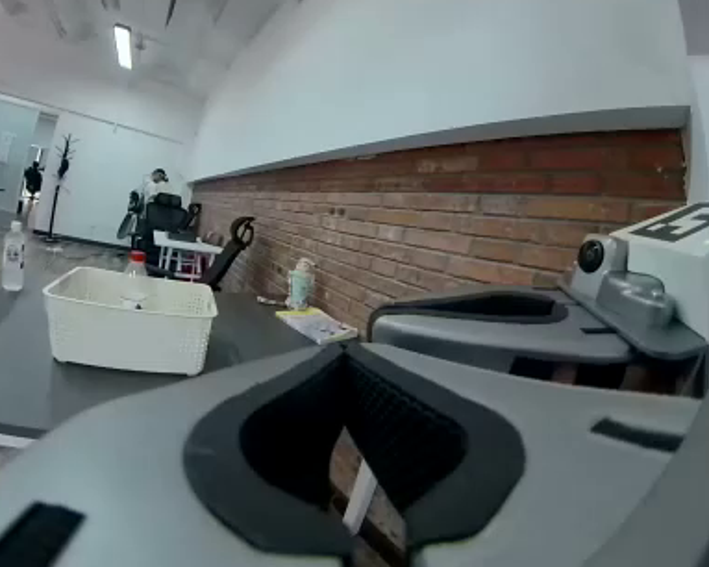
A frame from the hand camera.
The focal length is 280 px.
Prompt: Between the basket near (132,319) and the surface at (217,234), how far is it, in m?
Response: 2.24 meters.

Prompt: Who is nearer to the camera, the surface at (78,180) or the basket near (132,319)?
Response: The basket near (132,319).

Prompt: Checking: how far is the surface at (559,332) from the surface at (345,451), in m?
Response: 1.02 meters.

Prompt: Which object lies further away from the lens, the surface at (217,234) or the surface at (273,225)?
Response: The surface at (217,234).

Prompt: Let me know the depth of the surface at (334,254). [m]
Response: 1.18 meters.

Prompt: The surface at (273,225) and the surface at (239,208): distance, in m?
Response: 0.74 meters.

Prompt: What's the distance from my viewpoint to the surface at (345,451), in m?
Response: 0.95 meters.

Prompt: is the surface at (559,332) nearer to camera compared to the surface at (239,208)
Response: Yes.

